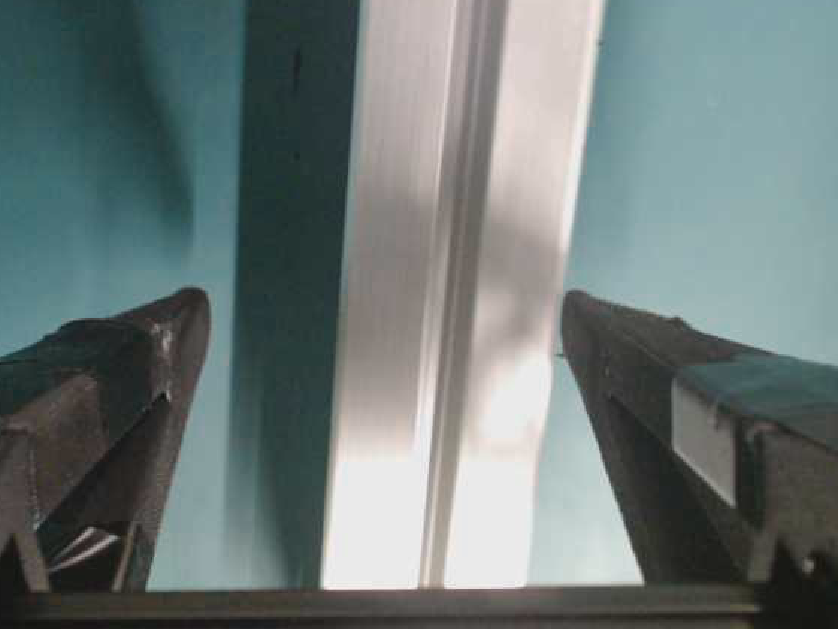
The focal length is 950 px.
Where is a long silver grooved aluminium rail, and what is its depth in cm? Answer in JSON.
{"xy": [481, 9], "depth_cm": 12.2}
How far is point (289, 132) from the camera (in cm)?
16.4
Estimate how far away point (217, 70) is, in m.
0.16
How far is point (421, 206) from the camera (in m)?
0.12
